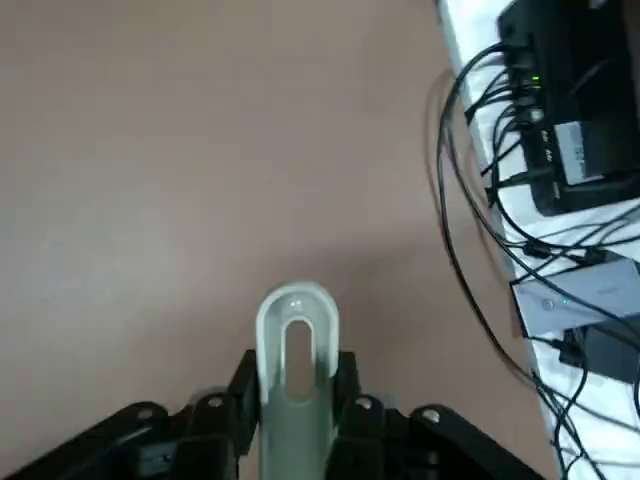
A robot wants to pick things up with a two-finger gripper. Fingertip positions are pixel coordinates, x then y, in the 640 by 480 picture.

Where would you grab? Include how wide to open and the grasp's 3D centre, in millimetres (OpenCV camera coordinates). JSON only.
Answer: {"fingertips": [[429, 115], [455, 125]], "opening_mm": 35, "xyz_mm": [145, -150, 464]}

